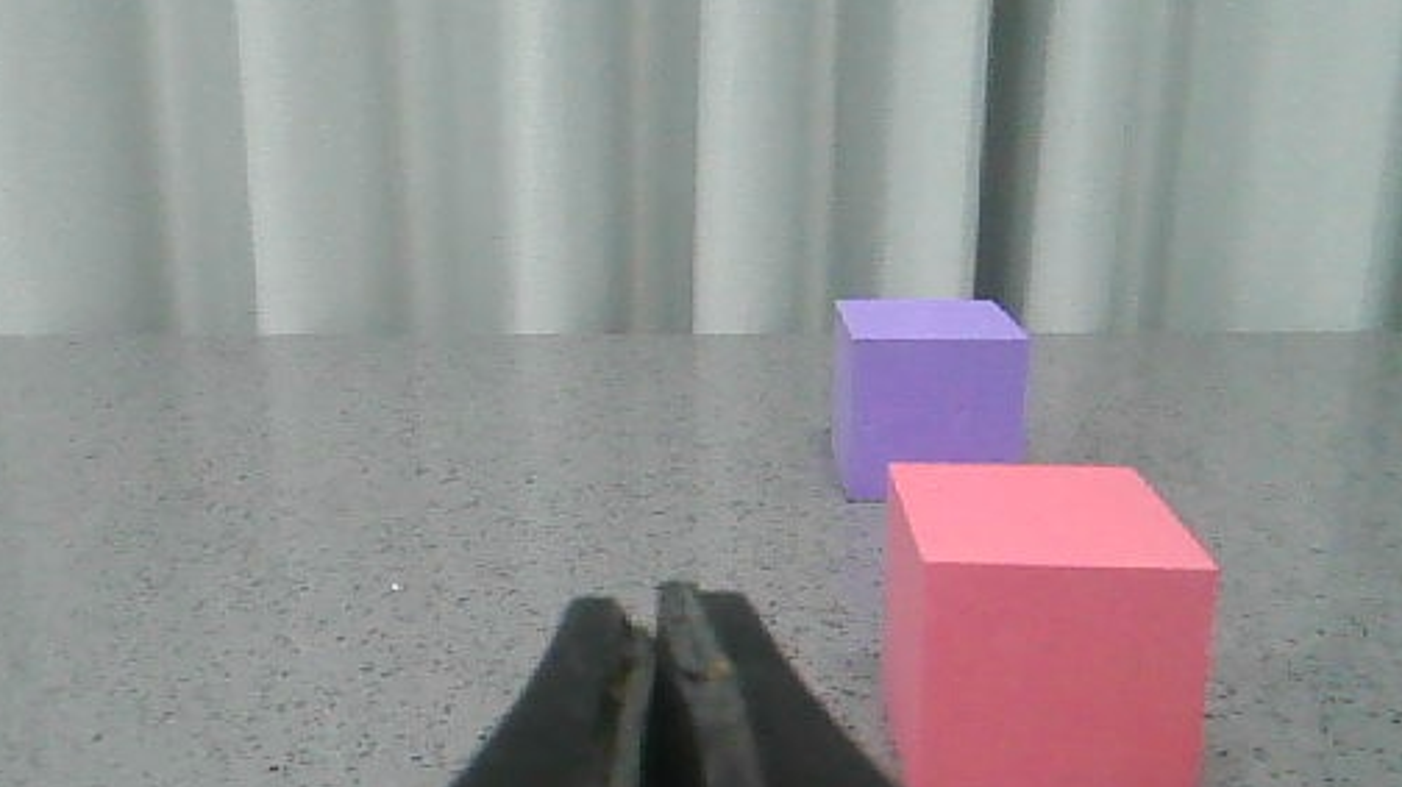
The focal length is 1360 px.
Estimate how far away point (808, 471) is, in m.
0.51
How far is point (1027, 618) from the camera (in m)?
0.28
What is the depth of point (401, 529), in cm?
45.8
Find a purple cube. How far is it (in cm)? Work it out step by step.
Location: (930, 368)
Edges: (835, 400), (1025, 400)
Span in the image = 1025 − 835 = 190 px
Physical span ≈ 6.4 cm
Distance = focal length × physical span ÷ span in the image = 1360 × 6.4 ÷ 190 = 45.8 cm
